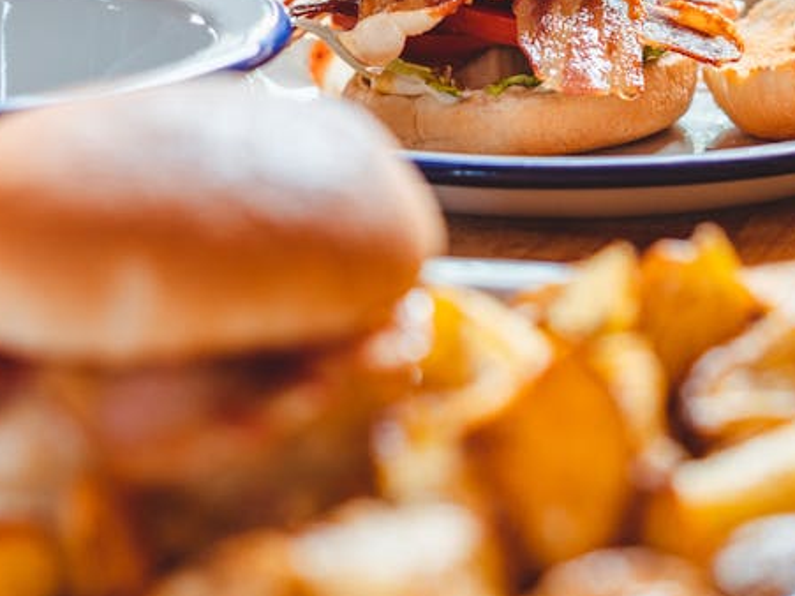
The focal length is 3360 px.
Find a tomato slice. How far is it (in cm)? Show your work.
Location: (464, 36)
Edges: (406, 57), (513, 16)
Size in pixels = √((513 − 406)² + (57 − 16)²) = 115 px
Physical size ≈ 3.2 cm
Depth = focal length × physical size ÷ size in pixels = 3360 × 3.2 ÷ 115 = 93.5 cm
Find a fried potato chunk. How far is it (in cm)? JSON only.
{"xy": [762, 480], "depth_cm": 66.7}
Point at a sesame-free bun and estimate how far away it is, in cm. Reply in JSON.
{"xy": [171, 228], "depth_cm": 63.5}
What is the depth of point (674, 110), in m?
0.964
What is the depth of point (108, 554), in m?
0.635
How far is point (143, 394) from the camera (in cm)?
63.9
